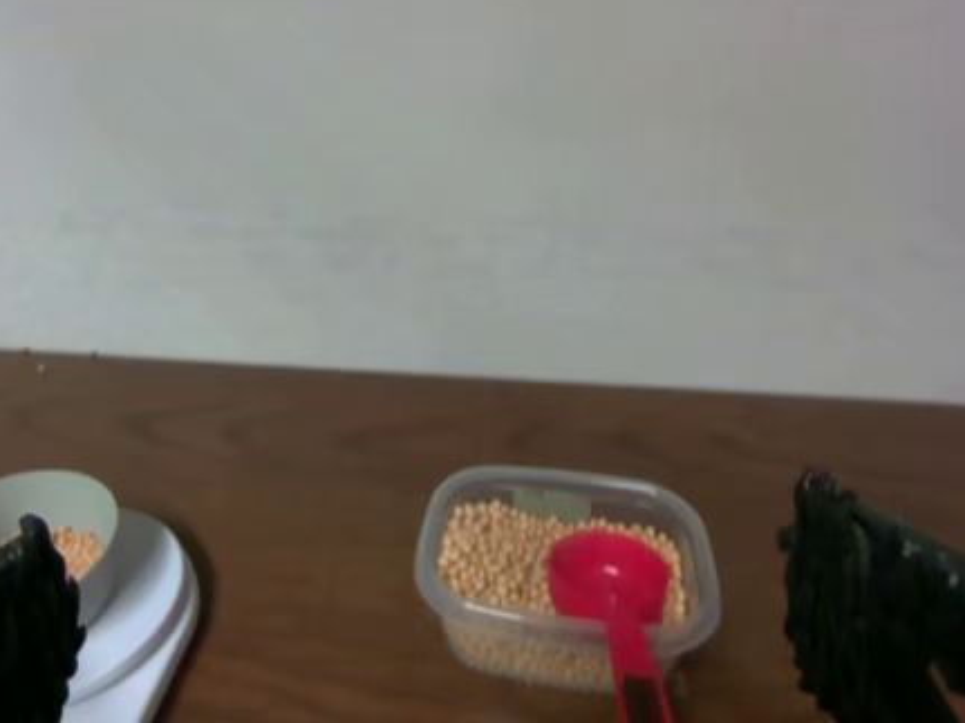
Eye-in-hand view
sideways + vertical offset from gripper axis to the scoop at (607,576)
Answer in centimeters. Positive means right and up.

(11.4, -23.5)

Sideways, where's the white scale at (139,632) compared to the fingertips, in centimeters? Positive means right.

-14.8

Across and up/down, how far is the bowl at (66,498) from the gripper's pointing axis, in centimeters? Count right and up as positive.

(-21.4, -22.0)

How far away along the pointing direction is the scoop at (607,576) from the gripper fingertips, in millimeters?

243

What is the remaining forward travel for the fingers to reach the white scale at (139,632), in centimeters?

21.9

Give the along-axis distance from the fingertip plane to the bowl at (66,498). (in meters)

0.291

